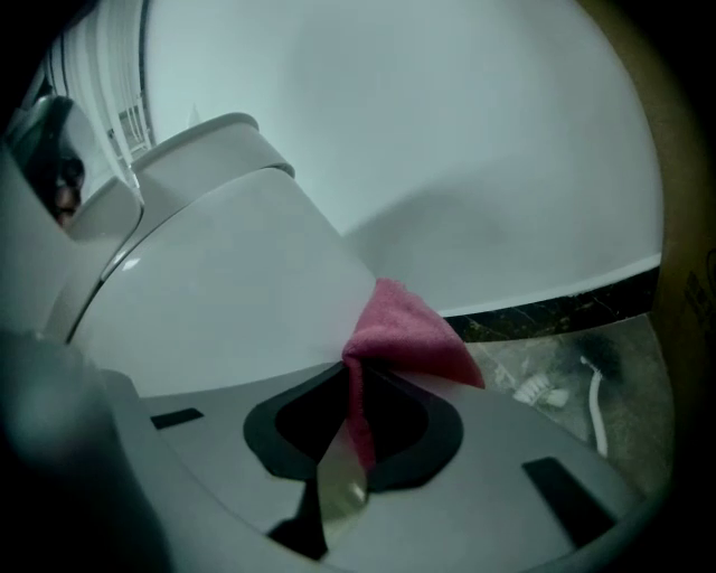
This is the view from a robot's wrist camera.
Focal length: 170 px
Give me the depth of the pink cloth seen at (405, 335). ~10.3 centimetres.
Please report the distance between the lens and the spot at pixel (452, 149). ~14.7 centimetres.
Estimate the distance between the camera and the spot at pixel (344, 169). ~23.7 centimetres.
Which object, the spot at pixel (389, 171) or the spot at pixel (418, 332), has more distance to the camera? The spot at pixel (389, 171).
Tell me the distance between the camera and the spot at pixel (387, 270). ~33.0 centimetres.
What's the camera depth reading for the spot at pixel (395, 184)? ~21.2 centimetres.
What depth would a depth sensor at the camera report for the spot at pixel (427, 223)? ~22.5 centimetres.
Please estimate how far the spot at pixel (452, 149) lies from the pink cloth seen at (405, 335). ~20.4 centimetres.
